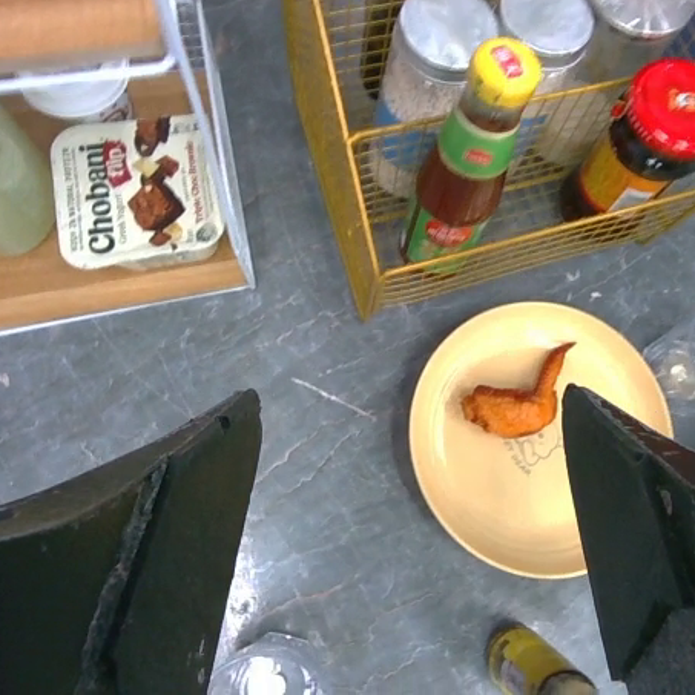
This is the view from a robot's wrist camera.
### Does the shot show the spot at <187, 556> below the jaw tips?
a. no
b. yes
b

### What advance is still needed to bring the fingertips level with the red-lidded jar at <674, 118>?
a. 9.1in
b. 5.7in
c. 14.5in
a

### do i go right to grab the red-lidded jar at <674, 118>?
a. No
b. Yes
b

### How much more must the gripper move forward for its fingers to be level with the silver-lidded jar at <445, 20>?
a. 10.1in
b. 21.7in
a

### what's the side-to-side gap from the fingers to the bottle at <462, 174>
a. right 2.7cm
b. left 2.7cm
a

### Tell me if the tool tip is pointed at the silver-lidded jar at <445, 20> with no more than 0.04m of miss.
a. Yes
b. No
a

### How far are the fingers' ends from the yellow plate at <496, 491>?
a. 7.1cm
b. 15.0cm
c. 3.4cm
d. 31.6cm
d

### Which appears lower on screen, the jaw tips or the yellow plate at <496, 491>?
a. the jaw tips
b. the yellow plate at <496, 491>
b

